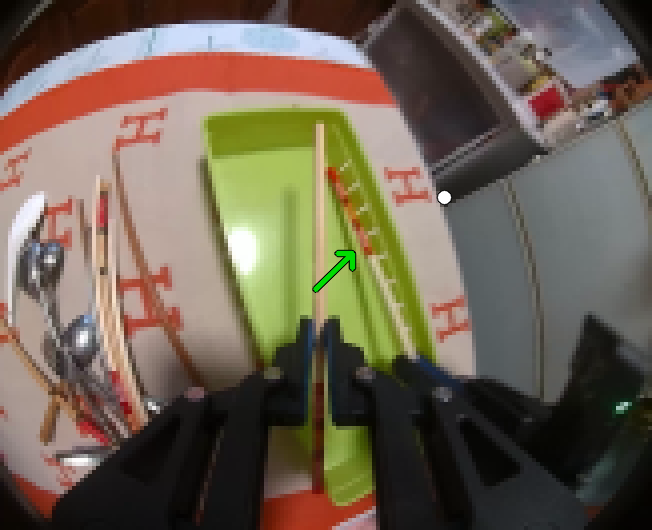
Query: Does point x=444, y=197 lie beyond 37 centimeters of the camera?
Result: yes
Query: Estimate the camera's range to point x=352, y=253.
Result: The depth is 20.9 centimeters.
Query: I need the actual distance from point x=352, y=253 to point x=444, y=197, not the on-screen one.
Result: Just about 56.7 centimeters.
